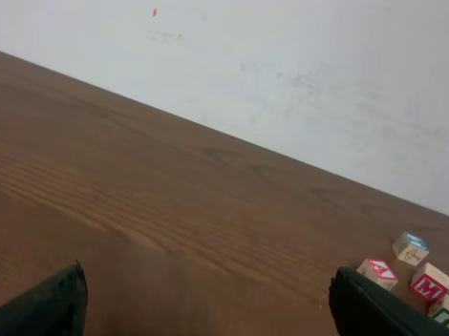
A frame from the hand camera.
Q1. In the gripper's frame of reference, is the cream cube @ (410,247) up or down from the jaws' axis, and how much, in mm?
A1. Down: 211 millimeters.

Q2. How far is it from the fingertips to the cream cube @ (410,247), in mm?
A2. 441 millimeters.

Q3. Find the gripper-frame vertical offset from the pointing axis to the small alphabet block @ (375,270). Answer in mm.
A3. Down: 184 millimeters.

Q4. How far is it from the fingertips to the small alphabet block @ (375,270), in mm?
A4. 331 millimeters.

